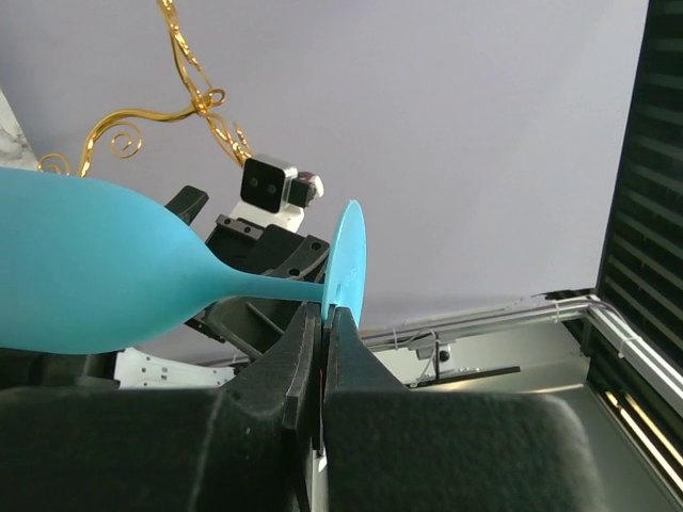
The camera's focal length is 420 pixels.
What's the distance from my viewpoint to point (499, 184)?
28.8in

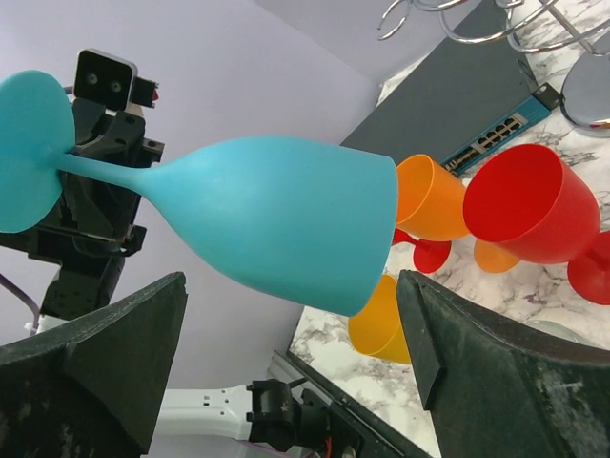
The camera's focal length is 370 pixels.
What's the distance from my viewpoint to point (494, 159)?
12.3in

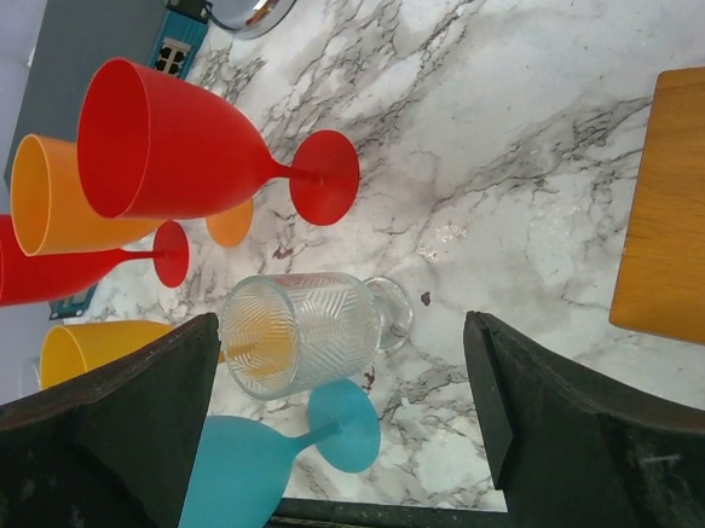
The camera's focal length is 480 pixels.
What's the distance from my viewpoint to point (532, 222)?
10.8in

